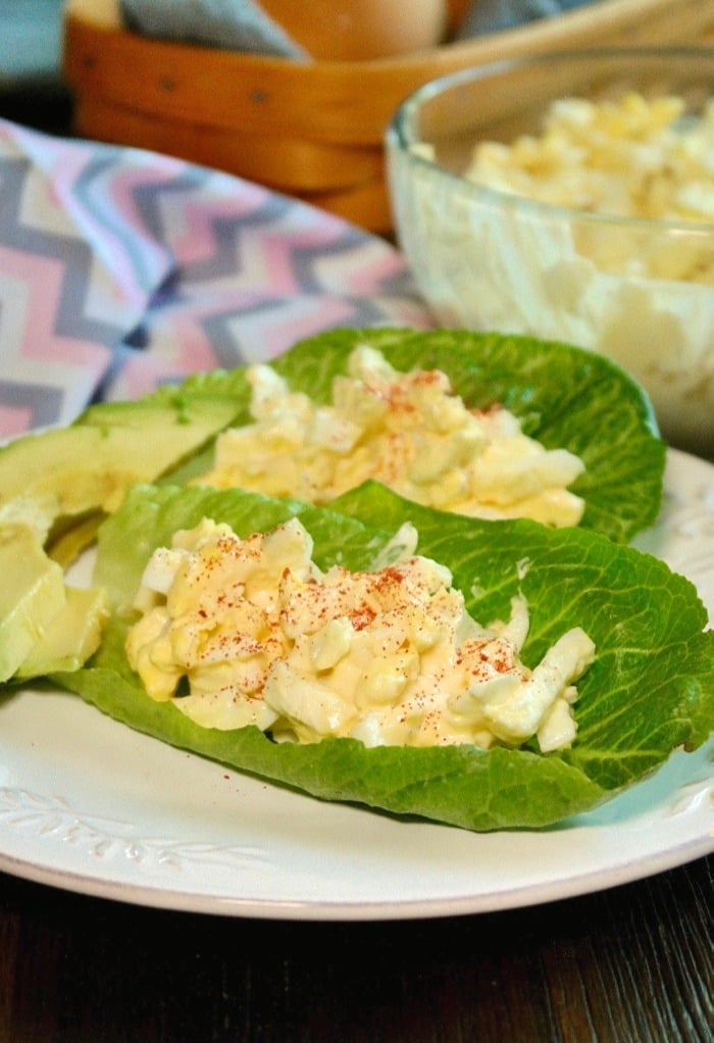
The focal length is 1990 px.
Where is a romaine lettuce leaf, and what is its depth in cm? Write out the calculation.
Pixel: (487, 566)
Edge pixels: (116, 613), (711, 692)
Apparent size = √((711 − 116)² + (692 − 613)²) = 600 px
Real size ≈ 13.7 cm
Depth = focal length × real size / apparent size = 1990 × 13.7 / 600 = 45.4 cm
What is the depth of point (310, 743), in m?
0.440
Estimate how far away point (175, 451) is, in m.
0.563
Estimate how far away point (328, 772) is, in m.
0.432
